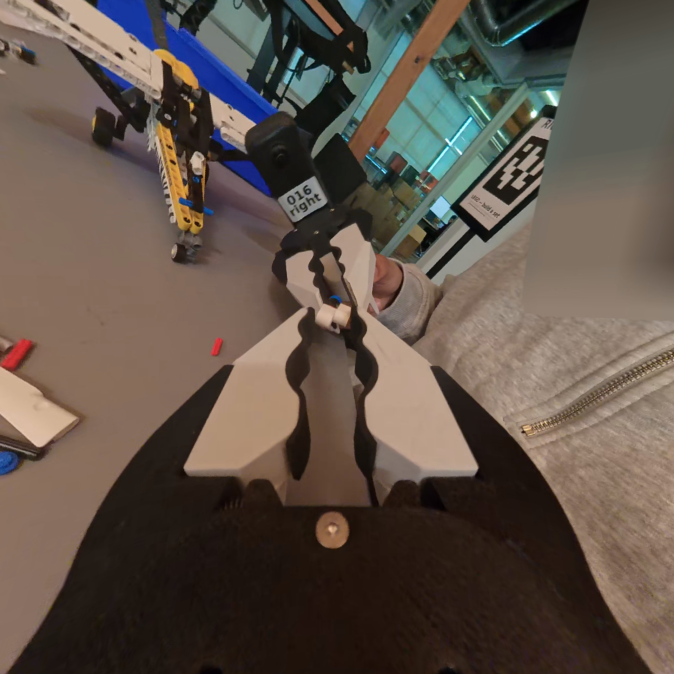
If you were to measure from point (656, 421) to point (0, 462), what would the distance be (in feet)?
0.908

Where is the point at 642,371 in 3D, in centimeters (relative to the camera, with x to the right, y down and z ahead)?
(16.5, 1.9, 15.3)

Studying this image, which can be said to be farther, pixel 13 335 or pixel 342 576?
pixel 13 335

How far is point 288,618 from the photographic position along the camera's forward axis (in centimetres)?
4.1

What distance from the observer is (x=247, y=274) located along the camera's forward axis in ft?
0.941

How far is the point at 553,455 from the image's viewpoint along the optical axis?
0.159 meters

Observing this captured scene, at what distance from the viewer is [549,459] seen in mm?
159

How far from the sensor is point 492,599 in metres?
0.043

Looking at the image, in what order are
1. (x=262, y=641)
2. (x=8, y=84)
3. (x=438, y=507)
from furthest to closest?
(x=8, y=84) > (x=438, y=507) > (x=262, y=641)

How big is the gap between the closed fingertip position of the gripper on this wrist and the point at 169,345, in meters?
0.108

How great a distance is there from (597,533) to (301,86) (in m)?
5.953

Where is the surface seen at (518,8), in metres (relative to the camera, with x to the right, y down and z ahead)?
(1.777, -3.212, 2.766)

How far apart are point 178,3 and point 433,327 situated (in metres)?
5.425

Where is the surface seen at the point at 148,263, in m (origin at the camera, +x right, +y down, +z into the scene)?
(-0.141, -0.055, 0.211)

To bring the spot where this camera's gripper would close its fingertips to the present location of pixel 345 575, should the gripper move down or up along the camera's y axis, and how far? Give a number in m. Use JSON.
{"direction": "down", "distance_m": 0.052}

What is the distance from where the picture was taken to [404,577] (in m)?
0.045

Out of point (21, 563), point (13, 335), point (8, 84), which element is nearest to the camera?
point (21, 563)

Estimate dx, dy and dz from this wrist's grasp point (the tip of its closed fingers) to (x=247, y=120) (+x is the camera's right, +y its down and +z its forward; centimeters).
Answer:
(-9.4, -21.3, 14.4)

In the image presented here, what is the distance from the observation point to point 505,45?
324.8 cm

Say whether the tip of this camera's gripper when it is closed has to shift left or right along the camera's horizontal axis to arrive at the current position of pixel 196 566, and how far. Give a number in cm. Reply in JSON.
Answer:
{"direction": "left", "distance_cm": 2.3}

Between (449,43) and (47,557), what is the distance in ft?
20.718

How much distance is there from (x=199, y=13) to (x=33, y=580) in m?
4.751

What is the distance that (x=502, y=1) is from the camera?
2.776 m

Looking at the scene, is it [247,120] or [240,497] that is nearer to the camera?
[240,497]

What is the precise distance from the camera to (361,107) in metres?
4.513

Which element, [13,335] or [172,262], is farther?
[172,262]

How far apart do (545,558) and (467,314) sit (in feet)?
0.804
